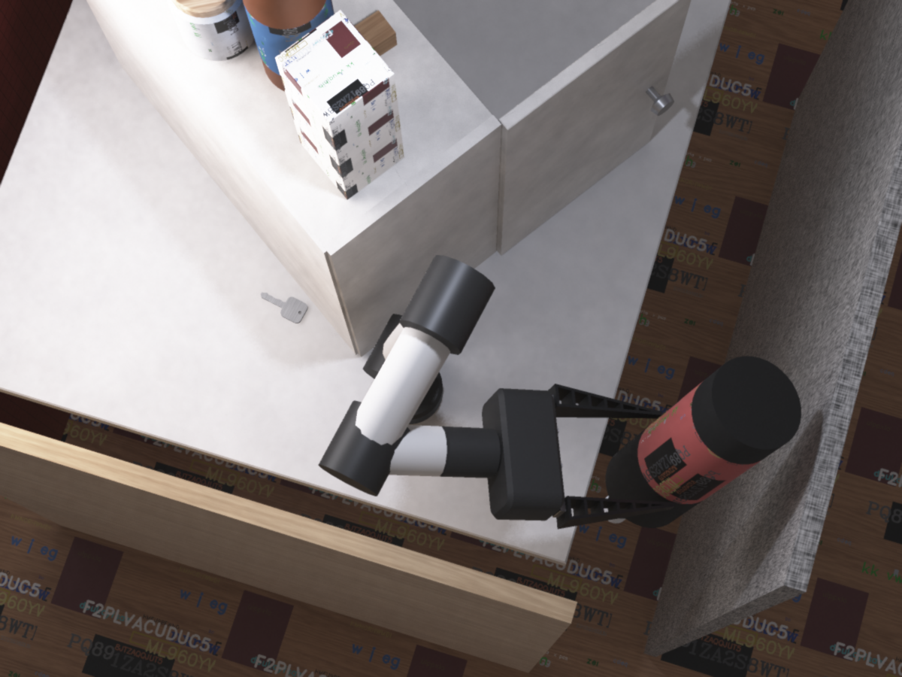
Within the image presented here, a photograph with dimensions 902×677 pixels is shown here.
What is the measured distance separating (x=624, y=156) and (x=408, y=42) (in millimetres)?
467

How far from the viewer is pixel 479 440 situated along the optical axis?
4.892 feet

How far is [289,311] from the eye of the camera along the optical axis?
6.381 feet

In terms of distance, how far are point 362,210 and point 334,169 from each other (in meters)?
0.07

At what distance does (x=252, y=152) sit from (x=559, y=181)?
0.43 metres

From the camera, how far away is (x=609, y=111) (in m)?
1.75

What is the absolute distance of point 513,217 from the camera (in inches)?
72.55

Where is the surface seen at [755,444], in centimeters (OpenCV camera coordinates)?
(26.5, 9.2, 142.5)

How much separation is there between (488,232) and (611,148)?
0.577 ft

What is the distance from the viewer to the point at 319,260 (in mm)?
1595

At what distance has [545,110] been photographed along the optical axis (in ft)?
5.20

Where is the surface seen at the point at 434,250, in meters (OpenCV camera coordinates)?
(-0.017, -0.094, 1.765)

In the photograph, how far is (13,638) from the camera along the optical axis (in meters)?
2.66

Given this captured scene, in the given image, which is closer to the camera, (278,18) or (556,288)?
(278,18)

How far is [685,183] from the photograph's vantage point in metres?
2.83

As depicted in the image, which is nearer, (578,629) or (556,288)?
(556,288)
